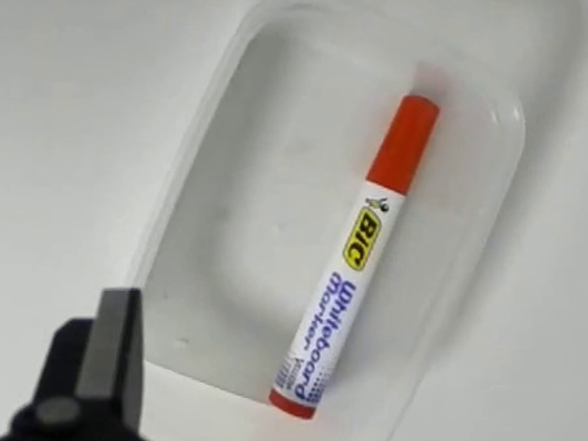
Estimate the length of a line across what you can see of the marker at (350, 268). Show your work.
Physical size ~ 12.9 cm
Endpoints: (287, 413), (425, 99)
Size in pixels = sqrt((425 - 287)**2 + (413 - 99)**2) = 343 px
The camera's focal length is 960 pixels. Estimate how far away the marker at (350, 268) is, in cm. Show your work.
Distance = focal length * physical size / size in pixels = 960 * 12.9 / 343 = 36.1 cm
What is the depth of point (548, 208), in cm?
38.5
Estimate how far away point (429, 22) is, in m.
0.362
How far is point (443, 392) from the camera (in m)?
0.394
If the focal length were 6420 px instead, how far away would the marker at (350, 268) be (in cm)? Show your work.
Distance = focal length * physical size / size in pixels = 6420 * 12.9 / 343 = 241.5 cm
